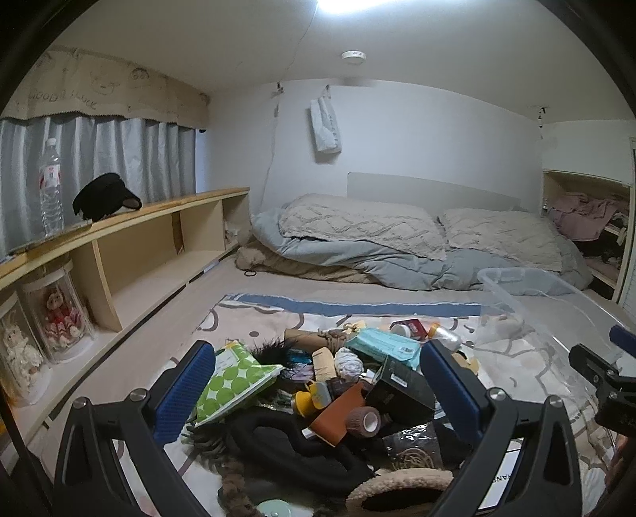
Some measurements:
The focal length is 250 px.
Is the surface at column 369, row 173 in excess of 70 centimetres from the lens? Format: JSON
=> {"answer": true}
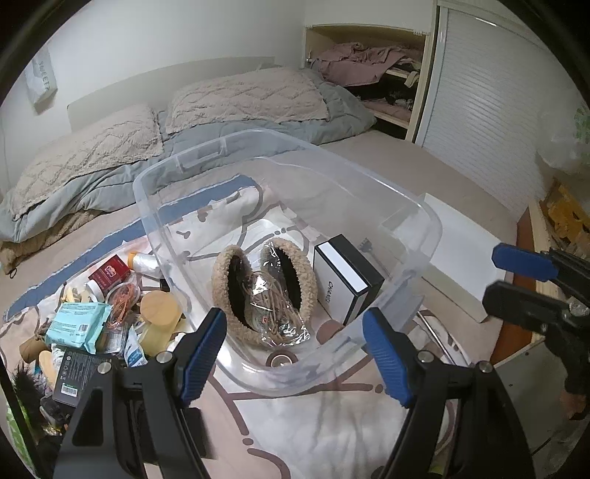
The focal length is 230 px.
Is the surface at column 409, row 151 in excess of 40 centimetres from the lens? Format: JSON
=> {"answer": true}
